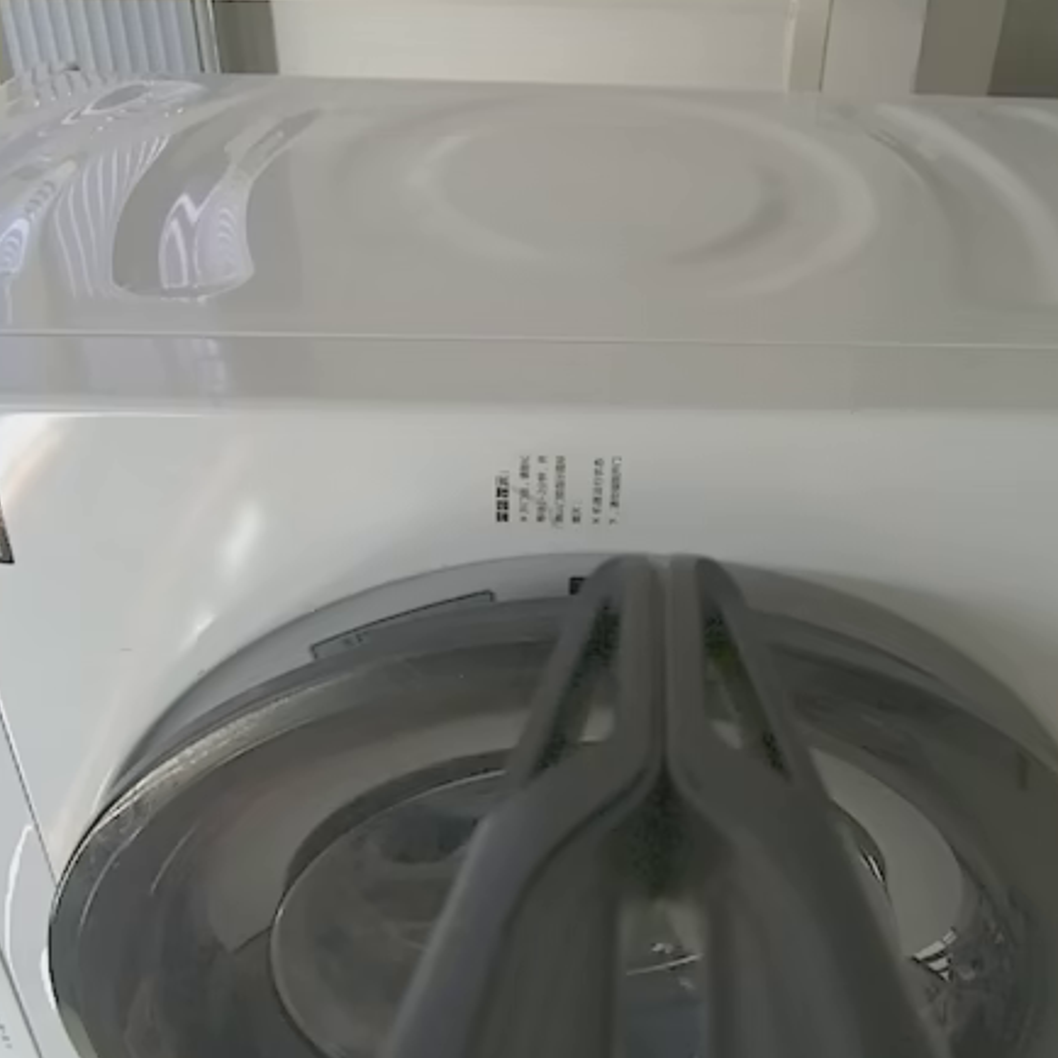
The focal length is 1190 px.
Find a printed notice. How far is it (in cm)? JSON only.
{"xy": [557, 486], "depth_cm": 41.0}
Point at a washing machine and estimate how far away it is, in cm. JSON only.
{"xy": [154, 437], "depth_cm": 39.5}
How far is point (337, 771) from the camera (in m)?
0.436
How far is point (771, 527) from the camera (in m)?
0.420
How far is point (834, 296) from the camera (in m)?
0.471
